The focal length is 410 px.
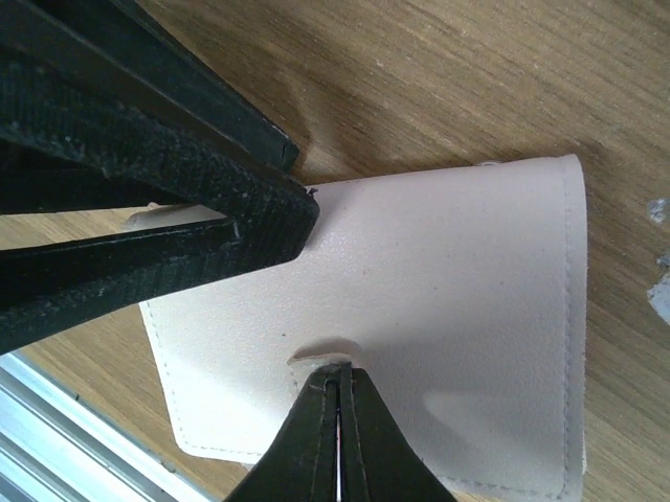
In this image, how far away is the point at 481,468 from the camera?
0.09 m

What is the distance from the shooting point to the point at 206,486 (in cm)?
14.0

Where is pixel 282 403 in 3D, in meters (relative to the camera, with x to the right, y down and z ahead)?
(-0.014, 0.038, 0.103)

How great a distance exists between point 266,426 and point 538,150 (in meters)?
0.09

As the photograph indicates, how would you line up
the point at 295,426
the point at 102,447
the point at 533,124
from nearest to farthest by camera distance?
the point at 295,426 → the point at 533,124 → the point at 102,447

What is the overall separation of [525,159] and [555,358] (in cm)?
4.2

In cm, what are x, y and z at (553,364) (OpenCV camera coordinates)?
(4.3, 2.2, 8.1)

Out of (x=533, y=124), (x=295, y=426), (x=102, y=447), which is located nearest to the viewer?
(x=295, y=426)

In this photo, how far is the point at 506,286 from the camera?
0.08 meters

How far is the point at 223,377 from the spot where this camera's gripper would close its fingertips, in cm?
3.2

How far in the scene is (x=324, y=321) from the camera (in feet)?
0.31

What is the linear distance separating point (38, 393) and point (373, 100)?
15.7 cm

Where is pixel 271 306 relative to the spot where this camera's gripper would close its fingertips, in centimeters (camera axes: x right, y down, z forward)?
(-1.6, -2.0, 0.2)

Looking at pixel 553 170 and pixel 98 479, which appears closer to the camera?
pixel 553 170

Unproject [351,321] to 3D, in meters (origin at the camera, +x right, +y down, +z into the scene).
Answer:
(0.003, 0.016, 0.092)

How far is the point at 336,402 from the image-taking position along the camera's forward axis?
0.258 feet

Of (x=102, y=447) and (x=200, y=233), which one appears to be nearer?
(x=200, y=233)

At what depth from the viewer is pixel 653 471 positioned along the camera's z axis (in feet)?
0.33

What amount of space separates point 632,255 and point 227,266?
0.282 ft

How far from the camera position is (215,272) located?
0.08 m

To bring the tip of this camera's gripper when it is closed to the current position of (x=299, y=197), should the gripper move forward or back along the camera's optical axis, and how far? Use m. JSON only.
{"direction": "back", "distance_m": 0.021}

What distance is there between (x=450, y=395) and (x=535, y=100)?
0.215 ft

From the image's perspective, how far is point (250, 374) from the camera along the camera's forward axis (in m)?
0.10

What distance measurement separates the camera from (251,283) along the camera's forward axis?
0.10 metres

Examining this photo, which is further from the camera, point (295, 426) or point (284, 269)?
point (284, 269)

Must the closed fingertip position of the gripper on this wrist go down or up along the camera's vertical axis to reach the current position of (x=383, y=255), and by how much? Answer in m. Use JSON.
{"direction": "up", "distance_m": 0.032}

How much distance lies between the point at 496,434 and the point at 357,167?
68 mm
